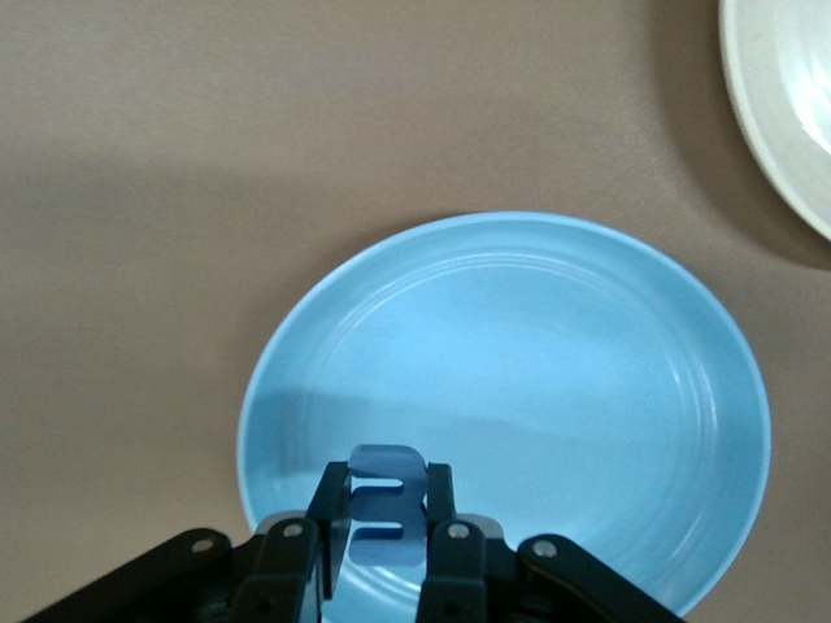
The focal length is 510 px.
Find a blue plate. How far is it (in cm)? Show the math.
Pixel: (535, 349)
Edges: (269, 343), (769, 445)
Size in pixels = √((769 − 269)² + (445 − 343)²) = 510 px
Real size ≈ 18.2 cm
Depth = focal length × real size / size in pixels = 510 × 18.2 / 510 = 18.2 cm
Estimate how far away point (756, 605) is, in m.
0.233
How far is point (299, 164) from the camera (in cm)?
18.5
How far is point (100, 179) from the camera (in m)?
0.187
